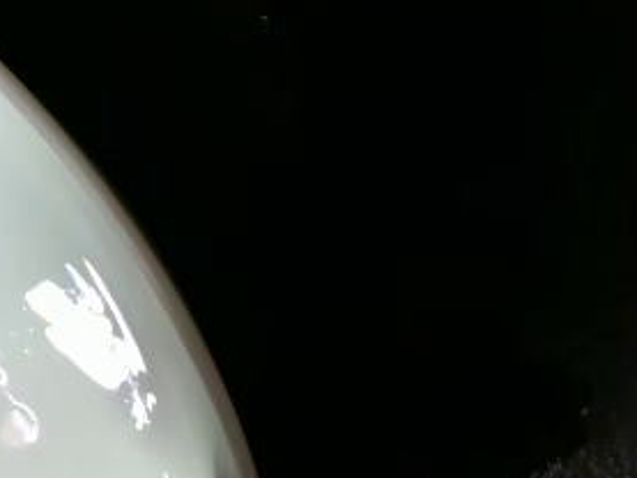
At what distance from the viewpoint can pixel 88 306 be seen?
0.091m

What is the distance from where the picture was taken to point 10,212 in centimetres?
8.9

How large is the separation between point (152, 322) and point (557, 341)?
0.159ft

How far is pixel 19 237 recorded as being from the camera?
9.0 centimetres

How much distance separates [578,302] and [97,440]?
6.3 cm

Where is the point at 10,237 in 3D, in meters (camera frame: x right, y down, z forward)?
(-0.039, 0.000, 0.090)

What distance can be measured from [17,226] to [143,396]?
0.087 feet

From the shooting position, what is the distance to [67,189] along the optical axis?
8.7cm

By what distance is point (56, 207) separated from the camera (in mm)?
88

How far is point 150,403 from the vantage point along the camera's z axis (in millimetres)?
92

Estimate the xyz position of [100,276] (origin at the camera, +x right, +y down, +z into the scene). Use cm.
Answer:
(-2.7, 0.5, 8.9)

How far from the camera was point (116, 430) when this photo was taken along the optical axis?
0.311 feet

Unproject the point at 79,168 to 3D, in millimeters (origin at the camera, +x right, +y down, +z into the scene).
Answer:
(-29, -8, 87)

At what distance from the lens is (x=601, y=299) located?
0.293 feet

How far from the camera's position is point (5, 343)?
0.094 metres

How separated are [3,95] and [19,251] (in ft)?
0.064

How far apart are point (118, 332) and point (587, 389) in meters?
0.057
